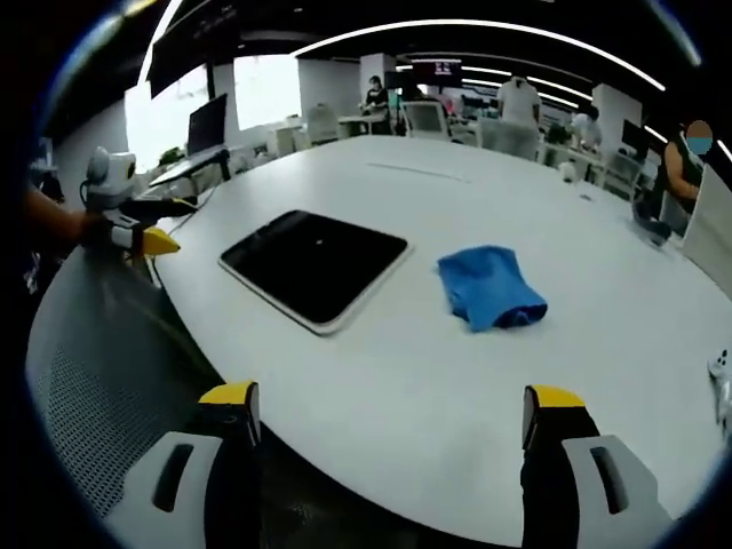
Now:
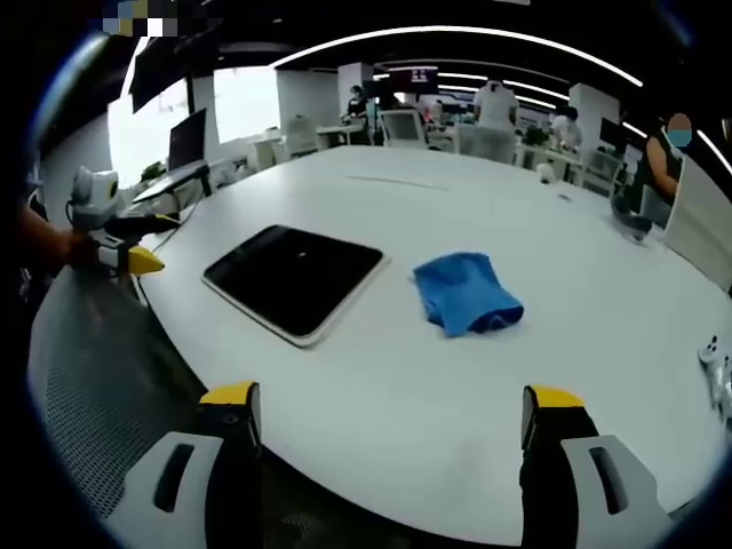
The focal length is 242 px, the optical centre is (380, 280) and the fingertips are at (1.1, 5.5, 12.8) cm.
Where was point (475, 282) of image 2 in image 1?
[500, 276]
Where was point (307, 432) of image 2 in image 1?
[320, 423]
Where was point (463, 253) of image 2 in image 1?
[490, 246]
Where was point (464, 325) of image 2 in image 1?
[489, 320]
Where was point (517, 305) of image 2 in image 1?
[541, 303]
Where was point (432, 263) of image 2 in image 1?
[458, 255]
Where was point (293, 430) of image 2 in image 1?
[306, 421]
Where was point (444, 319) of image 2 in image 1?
[468, 313]
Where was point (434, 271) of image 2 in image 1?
[459, 263]
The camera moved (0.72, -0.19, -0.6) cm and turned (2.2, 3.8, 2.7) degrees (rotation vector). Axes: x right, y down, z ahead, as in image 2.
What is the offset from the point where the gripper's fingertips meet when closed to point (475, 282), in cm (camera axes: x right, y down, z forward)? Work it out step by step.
Match in image 1: (500, 276)
Lens distortion: small
Without the rotation = (500, 276) rotated by (-2.2, -3.8, -2.7) degrees = (480, 280)
Parallax in x = 480 - 475 = 5 px, too small to triangulate
Depth by eye ~ 23.0 cm
Right of the camera ~ 9.5 cm
Down from the camera ~ 0.2 cm
From the fingertips = (right, down, depth) - fingertips = (9.5, 0.2, 23.0) - (1.1, 5.5, 12.8) = (8.4, -5.3, 10.2) cm
Between the fingers? no
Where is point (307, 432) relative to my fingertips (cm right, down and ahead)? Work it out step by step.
Match in image 1: (320, 423)
Lens distortion: too large to triangulate
Depth by eye ~ 14.1 cm
Right of the camera ~ -5.2 cm
Down from the camera ~ 10.9 cm
From the fingertips = (right, down, depth) - fingertips = (-5.2, 10.9, 14.1) - (1.1, 5.5, 12.8) = (-6.3, 5.4, 1.3) cm
Between the fingers? no
